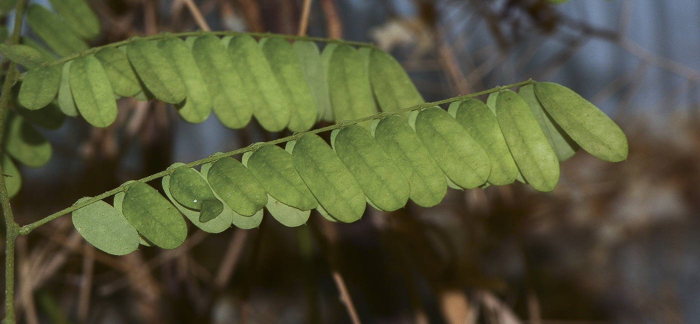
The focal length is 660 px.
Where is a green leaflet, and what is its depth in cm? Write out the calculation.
Position in the image: (527, 141)
Endpoints: (502, 91), (551, 190)
Span in pixels = sqrt((551 - 502)^2 + (190 - 91)^2) = 110 px
Physical span: about 2.3 cm
Depth = focal length * physical span / span in pixels = 660 * 2.3 / 110 = 13.8 cm
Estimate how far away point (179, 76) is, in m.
0.158
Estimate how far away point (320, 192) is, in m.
0.135
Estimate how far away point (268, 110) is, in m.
0.158
